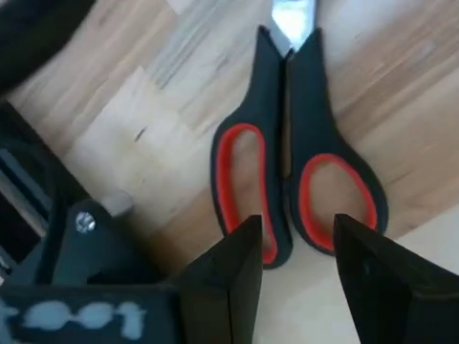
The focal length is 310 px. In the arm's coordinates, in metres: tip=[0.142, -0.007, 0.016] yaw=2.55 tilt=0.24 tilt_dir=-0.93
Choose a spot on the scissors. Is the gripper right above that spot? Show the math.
Scissors: at (293, 157)
Going straight down, the gripper lands at: (309, 205)
Gap right in the picture ~ -0.008 m
Gap up in the picture ~ 0.020 m
Picture right, in the arm's axes = (cos(yaw), sin(yaw)) = (cos(2.55), sin(2.55)) = (-0.830, 0.558)
Picture up, in the arm's axes = (-sin(yaw), cos(yaw)) = (-0.558, -0.830)
Move = gap right * picture right + gap up * picture up = -0.008 * (-0.830, 0.558) + 0.020 * (-0.558, -0.830) = (-0.005, -0.021) m
Target = tip + move = (0.142, -0.007) + (-0.005, -0.021) = (0.137, -0.028) m
Length of the move = sqrt((-0.005)**2 + (-0.021)**2) = 0.022 m
Lined up (within 0.02 m)? 0.022 >= 0.02, so no
